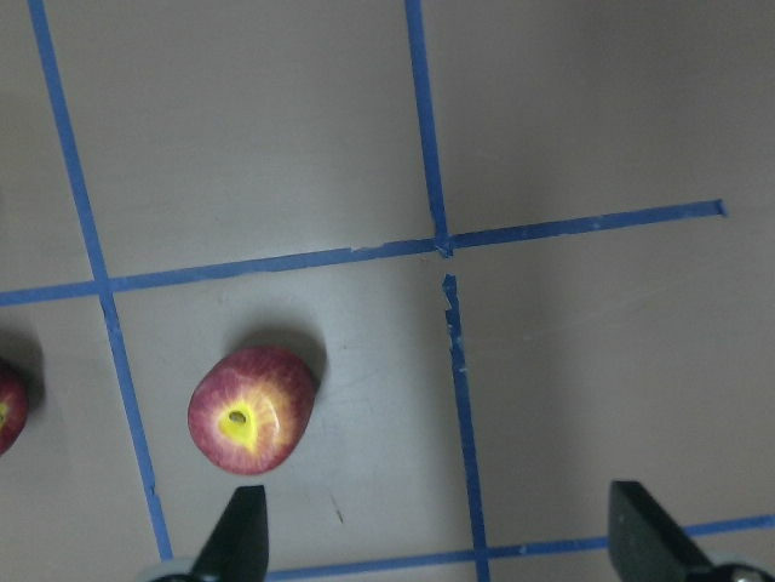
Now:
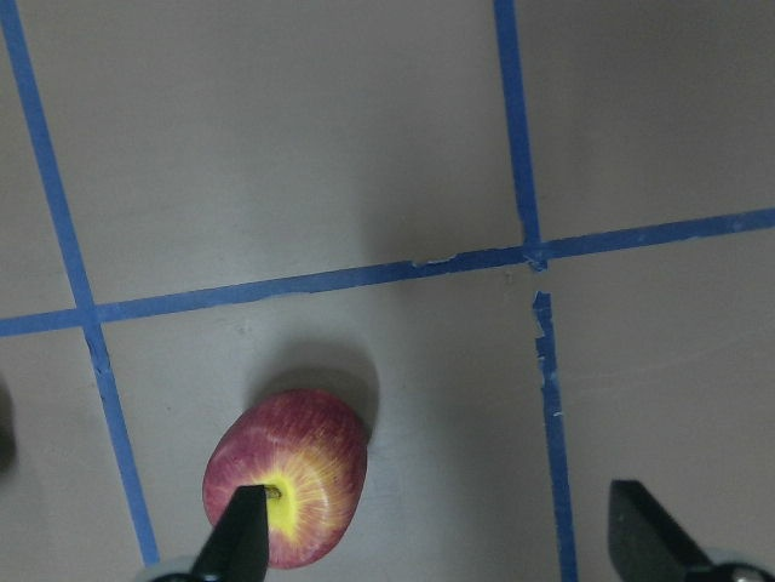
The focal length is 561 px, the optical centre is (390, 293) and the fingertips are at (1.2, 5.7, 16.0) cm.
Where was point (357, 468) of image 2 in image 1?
[302, 401]
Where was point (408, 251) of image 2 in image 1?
[347, 240]
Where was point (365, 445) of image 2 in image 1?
[312, 389]
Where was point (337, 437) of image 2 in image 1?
[287, 377]
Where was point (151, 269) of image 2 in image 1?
[152, 252]
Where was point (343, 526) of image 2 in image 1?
[291, 443]
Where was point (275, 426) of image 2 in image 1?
[241, 367]
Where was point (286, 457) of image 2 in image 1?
[248, 389]
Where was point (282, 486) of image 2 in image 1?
[246, 412]
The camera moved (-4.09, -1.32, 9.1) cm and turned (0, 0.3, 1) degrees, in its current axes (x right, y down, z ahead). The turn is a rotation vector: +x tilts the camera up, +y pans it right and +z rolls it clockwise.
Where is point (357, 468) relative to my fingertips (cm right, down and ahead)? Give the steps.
Match in image 1: (302, 401)
Lens distortion: small
Without the rotation = (302, 401) rotated by (0, -0.3, -1) degrees = (301, 403)
Shift in y = 403 − 468 = -65 px
Pixels from centre = 403 − 293 = 110 px
Depth = (focal length × move down − pixels from centre × move ahead) / shift = (561 × (-1.32) − 110 × 9.1) / (-65) = (-740.52 − 1001) / (-65) = -1741.52 / (-65) = 26.8 cm
Right of the camera = (x − centre x) × depth / focal length = (357 − 390) × 26.8 / 561 = -1.6 cm
Down from the camera = (y − centre y) × depth / focal length = (468 − 293) × 26.8 / 561 = 8.4 cm
Offset = (right, down, depth) − fingertips = (-1.6, 8.4, 26.8) − (1.2, 5.7, 16.0) = (-2.8, 2.7, 10.8) cm
Is that point where the fingertips would close? no
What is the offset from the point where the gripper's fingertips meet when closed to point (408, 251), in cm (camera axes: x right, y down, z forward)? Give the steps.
Match in image 1: (347, 240)
Lens distortion: small
Without the rotation = (347, 240) rotated by (0, -0.3, -1) degrees = (343, 241)
Shift in x = 343 − 408 = -65 px
Pixels from centre = 343 − 390 = -47 px
Depth = (focal length × move right − pixels from centre × move ahead) / shift = (561 × (-4.09) − (-47) × 9.1) / (-65) = (-2294.49 − (-427.7)) / (-65) = -1866.79 / (-65) = 28.7 cm
Right of the camera = (x − centre x) × depth / focal length = (408 − 390) × 28.7 / 561 = 0.9 cm
Down from the camera = (y − centre y) × depth / focal length = (251 − 293) × 28.7 / 561 = -2.1 cm
Offset = (right, down, depth) − fingertips = (0.9, -2.1, 28.7) − (1.2, 5.7, 16.0) = (-0.3, -7.8, 12.7) cm
Is that point where the fingertips would close? no
